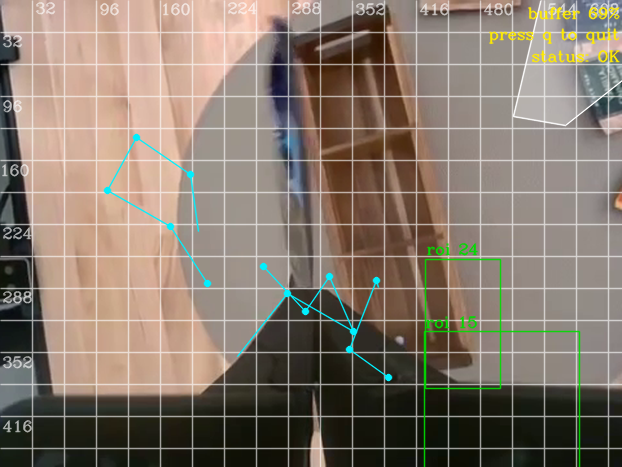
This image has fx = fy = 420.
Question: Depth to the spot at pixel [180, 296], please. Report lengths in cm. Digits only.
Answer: 38

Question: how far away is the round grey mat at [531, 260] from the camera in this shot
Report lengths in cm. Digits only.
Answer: 32

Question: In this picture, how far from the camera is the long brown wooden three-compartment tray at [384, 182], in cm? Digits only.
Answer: 33

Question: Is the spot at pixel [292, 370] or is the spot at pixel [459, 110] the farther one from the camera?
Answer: spot at pixel [459, 110]

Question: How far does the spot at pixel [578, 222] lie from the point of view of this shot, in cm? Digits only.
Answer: 31

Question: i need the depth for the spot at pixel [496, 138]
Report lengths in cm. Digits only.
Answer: 33

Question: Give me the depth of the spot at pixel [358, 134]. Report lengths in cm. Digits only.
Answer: 34

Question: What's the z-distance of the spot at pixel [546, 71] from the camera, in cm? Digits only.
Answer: 32

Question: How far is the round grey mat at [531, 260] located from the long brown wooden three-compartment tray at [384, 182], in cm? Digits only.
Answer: 12

